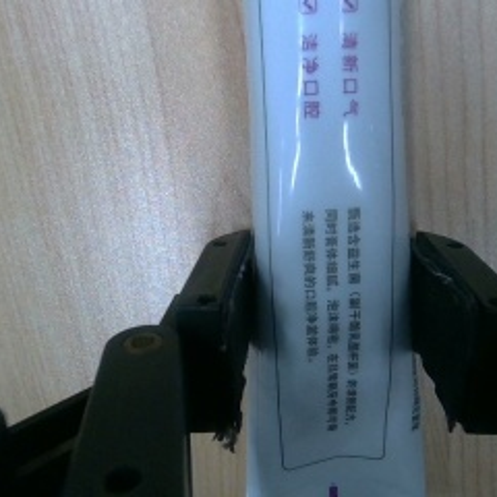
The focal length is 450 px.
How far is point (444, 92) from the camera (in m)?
0.103
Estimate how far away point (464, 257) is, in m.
0.081
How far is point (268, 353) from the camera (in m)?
0.083
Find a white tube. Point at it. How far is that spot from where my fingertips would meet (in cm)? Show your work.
Where the fingertips would meet: pixel (322, 274), depth: about 11.2 cm
White tube: pixel (334, 440), depth: about 8.4 cm
Ahead = object depth - fingertip depth = 8.4 - 11.2 = -2.8 cm
Right of the fingertips: about 0.0 cm
Down from the fingertips: about 2.9 cm
Straight-line distance = sqrt(ahead^2 + right^2 + down^2) = sqrt((-2.8)^2 + 0.0^2 + 2.9^2) = 4.0 cm
